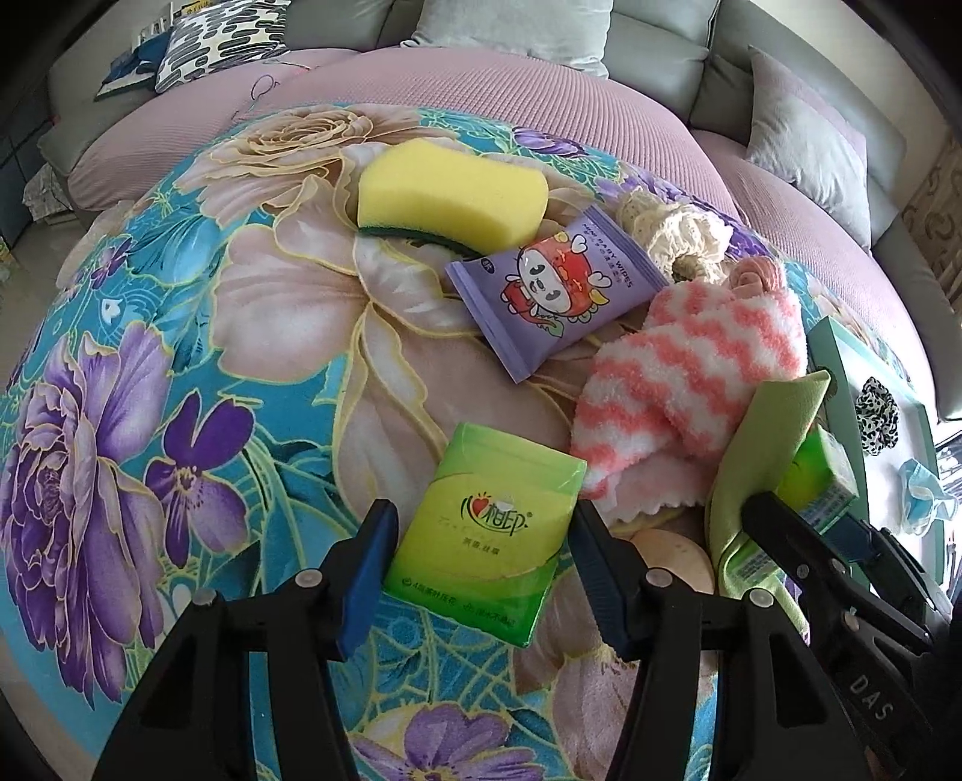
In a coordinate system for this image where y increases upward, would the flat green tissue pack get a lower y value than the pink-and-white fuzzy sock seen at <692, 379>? yes
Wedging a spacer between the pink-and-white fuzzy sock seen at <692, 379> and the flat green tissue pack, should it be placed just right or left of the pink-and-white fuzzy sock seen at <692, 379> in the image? left
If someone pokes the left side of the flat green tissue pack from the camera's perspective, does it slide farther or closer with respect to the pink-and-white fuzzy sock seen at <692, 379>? closer
